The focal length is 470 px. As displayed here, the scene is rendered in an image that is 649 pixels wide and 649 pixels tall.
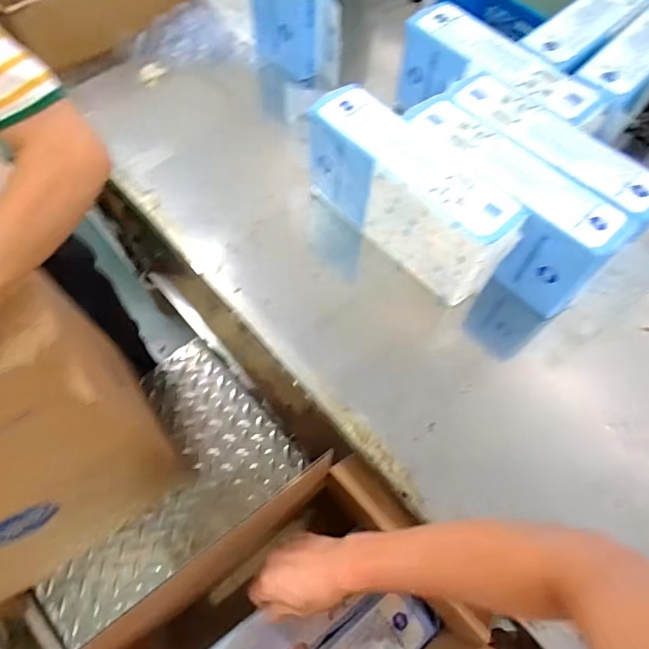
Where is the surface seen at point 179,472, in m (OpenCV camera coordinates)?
(-0.277, 0.283, 0.891)

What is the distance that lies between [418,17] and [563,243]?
0.470 metres

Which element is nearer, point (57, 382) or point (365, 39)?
point (57, 382)

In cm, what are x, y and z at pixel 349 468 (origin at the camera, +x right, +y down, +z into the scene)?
(3.4, 19.2, 61.9)

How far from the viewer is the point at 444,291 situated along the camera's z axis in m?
0.672

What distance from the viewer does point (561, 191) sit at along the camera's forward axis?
586 mm

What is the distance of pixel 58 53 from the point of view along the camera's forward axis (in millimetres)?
874

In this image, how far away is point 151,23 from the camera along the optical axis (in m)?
0.922

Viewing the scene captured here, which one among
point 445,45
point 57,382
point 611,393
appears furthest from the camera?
point 445,45

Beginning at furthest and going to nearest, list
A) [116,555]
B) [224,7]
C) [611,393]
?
[224,7], [116,555], [611,393]

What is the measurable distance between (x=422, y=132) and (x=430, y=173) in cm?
7.7

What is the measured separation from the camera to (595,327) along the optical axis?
0.672 meters

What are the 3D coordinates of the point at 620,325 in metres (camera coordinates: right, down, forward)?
(0.419, 0.002, 0.658)

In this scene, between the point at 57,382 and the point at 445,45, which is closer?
the point at 57,382

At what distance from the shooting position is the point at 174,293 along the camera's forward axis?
135.4 centimetres

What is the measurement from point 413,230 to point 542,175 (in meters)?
0.174

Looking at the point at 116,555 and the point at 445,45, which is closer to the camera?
the point at 445,45

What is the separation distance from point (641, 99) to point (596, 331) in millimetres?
440

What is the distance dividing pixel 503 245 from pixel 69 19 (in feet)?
2.844

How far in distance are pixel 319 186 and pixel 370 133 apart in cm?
14.8

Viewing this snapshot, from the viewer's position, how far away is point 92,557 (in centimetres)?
82.6

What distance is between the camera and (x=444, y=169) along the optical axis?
60.5 cm

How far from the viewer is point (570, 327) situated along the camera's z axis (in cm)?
69.3
